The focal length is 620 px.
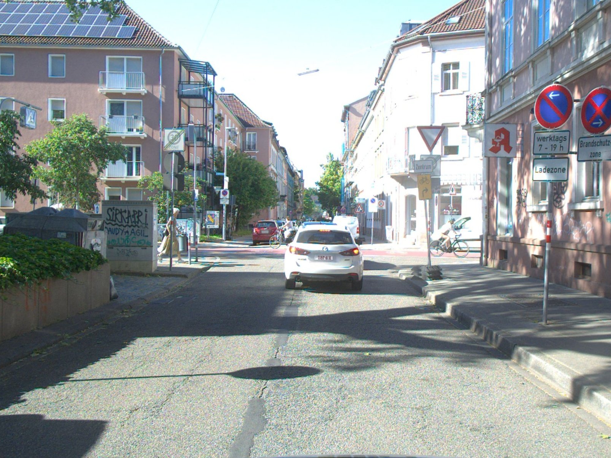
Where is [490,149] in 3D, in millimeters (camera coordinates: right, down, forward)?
(4751, -1957, 15589)

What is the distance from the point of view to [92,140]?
32507 millimetres

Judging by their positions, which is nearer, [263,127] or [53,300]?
[53,300]

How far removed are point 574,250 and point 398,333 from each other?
5419mm

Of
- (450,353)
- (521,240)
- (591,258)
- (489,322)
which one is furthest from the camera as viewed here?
(521,240)

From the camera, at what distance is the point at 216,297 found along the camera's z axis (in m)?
12.9

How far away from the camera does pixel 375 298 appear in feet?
42.4

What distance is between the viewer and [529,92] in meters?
15.1

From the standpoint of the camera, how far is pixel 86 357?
7.46m

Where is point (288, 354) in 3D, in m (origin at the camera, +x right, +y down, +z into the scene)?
(-0.19, 1.40, 7.26)

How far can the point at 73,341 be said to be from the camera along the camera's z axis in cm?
848

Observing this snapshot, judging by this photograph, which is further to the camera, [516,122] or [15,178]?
[15,178]

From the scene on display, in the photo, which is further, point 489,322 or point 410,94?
point 410,94

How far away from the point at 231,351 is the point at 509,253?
11172 millimetres

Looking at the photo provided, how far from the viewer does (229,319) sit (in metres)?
9.94

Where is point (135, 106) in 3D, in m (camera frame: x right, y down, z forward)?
(-11.42, -7.88, 42.08)

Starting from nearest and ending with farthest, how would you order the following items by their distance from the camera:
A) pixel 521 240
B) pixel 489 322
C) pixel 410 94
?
pixel 489 322 < pixel 521 240 < pixel 410 94

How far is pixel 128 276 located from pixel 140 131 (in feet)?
86.9

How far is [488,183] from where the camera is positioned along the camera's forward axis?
1861 centimetres

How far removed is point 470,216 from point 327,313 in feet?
72.4

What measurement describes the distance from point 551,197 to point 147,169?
106 feet

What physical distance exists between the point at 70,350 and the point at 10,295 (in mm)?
1006

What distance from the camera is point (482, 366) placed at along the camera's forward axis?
22.3 feet
